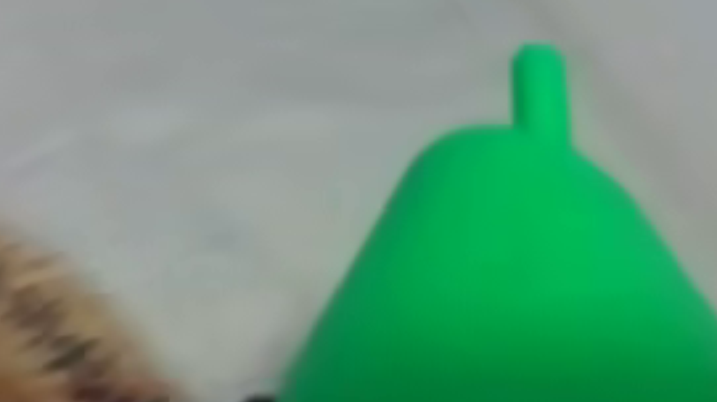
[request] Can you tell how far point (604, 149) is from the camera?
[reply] The camera is 44.6 cm from point (604, 149).
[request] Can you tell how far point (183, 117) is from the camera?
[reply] The camera is 40.5 cm from point (183, 117).
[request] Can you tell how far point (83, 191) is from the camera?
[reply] The camera is 38.2 cm from point (83, 191).
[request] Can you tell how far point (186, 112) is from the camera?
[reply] The camera is 40.6 cm from point (186, 112).
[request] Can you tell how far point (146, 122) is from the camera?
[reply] The camera is 40.0 cm from point (146, 122).
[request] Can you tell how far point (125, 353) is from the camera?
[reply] The camera is 35.3 cm from point (125, 353).
